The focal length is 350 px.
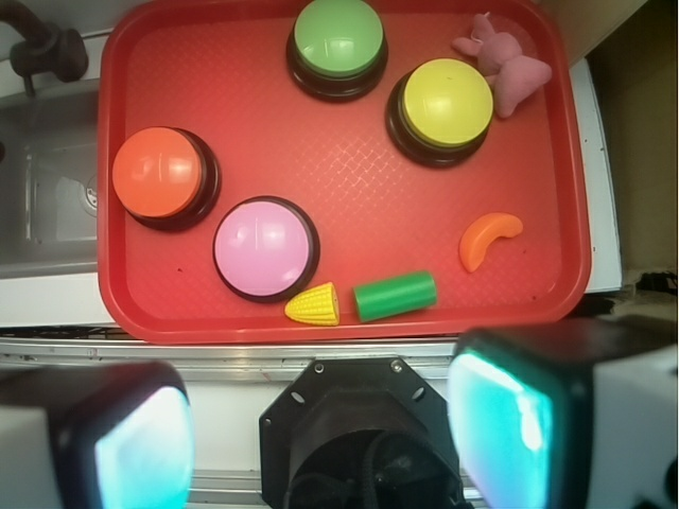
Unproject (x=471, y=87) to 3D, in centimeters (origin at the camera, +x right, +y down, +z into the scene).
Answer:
(11.7, -13.5, 26.7)

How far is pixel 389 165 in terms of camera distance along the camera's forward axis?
29.8 centimetres

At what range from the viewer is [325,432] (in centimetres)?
20.7

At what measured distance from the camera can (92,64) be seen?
301 millimetres

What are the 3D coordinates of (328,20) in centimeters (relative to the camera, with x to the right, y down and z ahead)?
(0.5, -19.2, 27.2)

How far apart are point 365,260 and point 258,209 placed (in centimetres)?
9.7

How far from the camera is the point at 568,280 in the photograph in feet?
0.944

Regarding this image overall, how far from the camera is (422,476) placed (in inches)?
7.36

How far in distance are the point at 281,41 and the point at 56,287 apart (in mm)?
294

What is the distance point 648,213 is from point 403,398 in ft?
0.883

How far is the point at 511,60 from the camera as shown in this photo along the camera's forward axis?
0.899ft

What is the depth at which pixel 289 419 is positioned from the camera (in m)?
0.261

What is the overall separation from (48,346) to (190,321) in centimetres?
13.2

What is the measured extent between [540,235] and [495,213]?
0.048 m

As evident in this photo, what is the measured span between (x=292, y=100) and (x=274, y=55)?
0.148ft

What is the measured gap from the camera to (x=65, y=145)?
29.9 cm

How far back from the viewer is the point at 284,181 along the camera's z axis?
29.7cm

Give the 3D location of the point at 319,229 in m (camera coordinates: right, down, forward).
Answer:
(-0.002, -0.025, 0.296)
